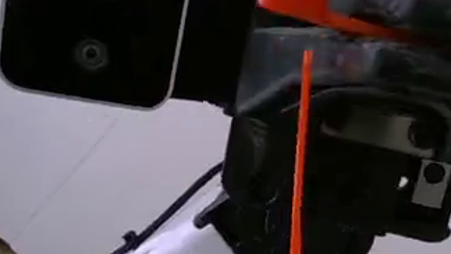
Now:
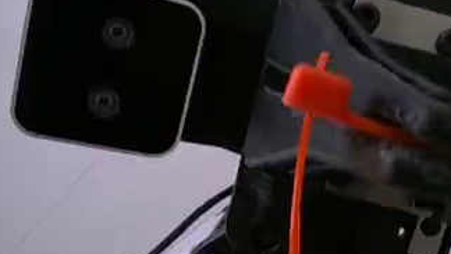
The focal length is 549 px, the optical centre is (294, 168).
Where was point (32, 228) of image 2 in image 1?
[42, 203]
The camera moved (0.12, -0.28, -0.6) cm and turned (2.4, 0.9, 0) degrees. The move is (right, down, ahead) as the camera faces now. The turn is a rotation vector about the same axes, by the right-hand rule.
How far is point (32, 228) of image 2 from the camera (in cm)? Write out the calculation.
In image 1: (42, 203)
Lens distortion: small
With the camera's turn undone = (42, 203) rotated by (-2.4, -0.9, 0) degrees = (31, 227)
Shift in x = 31 − 32 = -1 px, too small to triangulate
Estimated depth ≈ 82.8 cm
